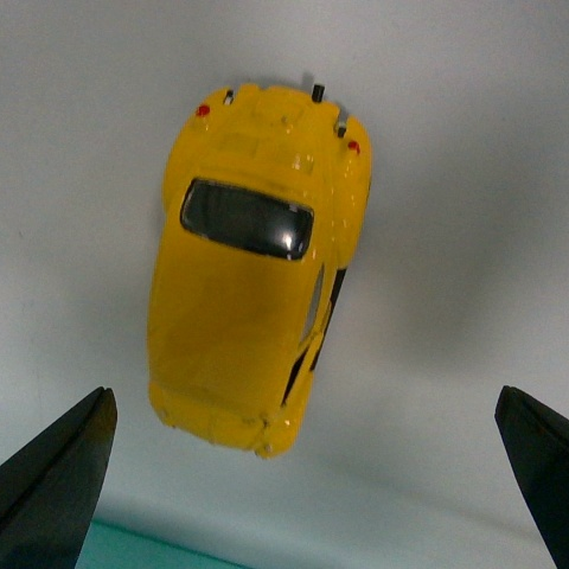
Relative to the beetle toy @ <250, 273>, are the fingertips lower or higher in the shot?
Lower.
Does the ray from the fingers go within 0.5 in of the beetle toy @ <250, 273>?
Nope.
